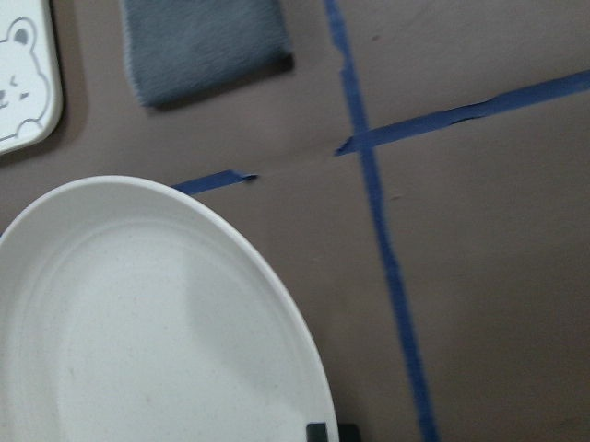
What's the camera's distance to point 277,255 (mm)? Depth: 277 millimetres.
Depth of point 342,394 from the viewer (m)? The depth is 0.26 metres.
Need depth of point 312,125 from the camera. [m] The depth is 0.27 metres.
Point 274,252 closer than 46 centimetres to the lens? yes
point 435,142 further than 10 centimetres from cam yes
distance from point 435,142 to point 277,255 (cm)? Around 12 centimetres.
